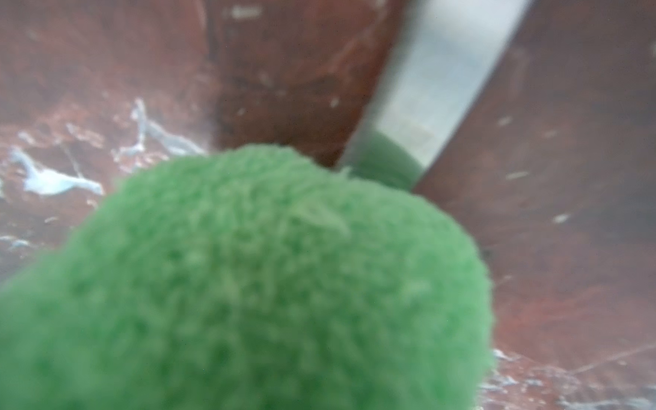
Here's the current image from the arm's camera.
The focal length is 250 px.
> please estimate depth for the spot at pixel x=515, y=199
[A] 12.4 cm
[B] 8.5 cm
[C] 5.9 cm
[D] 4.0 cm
C
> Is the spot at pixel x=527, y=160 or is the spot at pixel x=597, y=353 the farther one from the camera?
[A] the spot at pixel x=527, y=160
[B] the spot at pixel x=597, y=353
B
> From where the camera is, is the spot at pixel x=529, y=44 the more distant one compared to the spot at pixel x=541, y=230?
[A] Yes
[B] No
B
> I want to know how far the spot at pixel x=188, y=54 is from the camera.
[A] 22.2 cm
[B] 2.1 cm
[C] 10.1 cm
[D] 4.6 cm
D
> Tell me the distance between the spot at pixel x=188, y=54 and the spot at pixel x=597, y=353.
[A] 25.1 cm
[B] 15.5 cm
B
